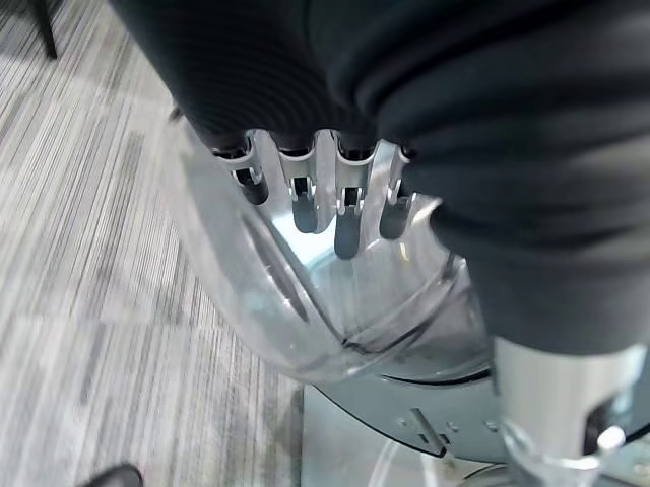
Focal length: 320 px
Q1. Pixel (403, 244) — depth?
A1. 21.1 centimetres.

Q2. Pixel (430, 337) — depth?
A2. 22.2 centimetres.

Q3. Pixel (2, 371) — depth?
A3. 42.3 centimetres.

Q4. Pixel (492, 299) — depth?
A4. 6.2 centimetres.

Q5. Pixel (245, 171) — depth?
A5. 13.1 centimetres.

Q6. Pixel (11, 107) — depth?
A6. 55.7 centimetres.

